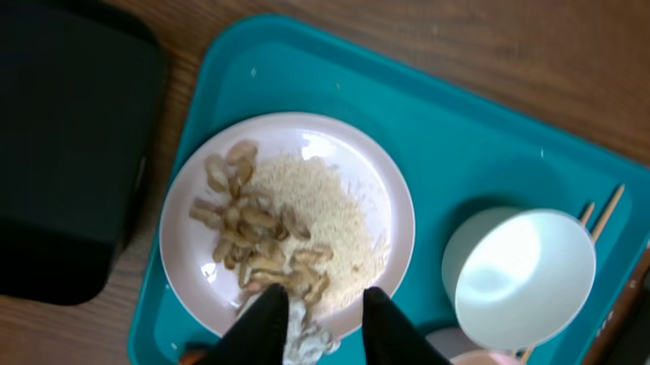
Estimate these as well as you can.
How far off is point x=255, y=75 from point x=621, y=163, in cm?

I get 31.6 centimetres.

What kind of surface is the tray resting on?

The tray is resting on a brown surface with a wood grain.

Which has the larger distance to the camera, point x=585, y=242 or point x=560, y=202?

The more distant is point x=560, y=202.

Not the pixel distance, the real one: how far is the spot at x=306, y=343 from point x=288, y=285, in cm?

Estimated: 4.5 centimetres.

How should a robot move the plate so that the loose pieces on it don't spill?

Keep it level and move slowly.

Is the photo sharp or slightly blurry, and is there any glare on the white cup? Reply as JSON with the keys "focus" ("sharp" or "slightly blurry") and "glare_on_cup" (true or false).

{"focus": "slightly blurry", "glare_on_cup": true}

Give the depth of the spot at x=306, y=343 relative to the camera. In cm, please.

Its depth is about 25.1 centimetres.

